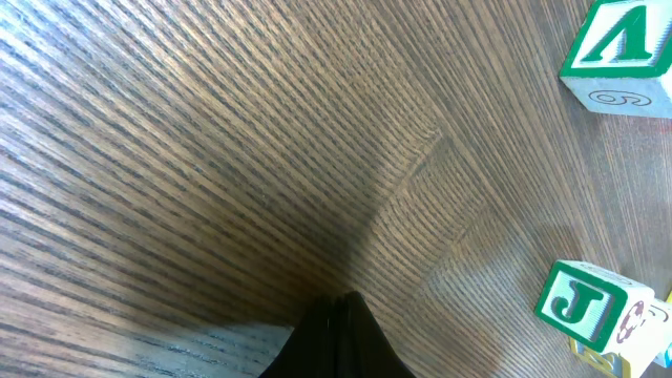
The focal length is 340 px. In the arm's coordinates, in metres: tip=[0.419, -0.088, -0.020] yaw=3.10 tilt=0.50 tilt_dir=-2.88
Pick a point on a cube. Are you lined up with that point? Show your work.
Cube: pixel (593, 303)
Where the gripper would land: (329, 304)
Error right in the image ≈ 0.116 m
Error up in the image ≈ -0.027 m
Image right, in the arm's axes = (cos(yaw), sin(yaw)) = (cos(3.10), sin(3.10)) = (-0.999, 0.042)
Image up, in the arm's axes = (-sin(yaw), cos(yaw)) = (-0.042, -0.999)
Move = error right × image right + error up × image up = 0.116 × (-0.999, 0.042) + (-0.027) × (-0.042, -0.999) = (-0.115, 0.032) m
Goal = tip + move = (0.419, -0.088) + (-0.115, 0.032) = (0.304, -0.056) m
Distance to move = √((-0.115)² + 0.032²) = 0.119 m
Lined up (within 0.02 m)? 0.119 ≥ 0.02, so no
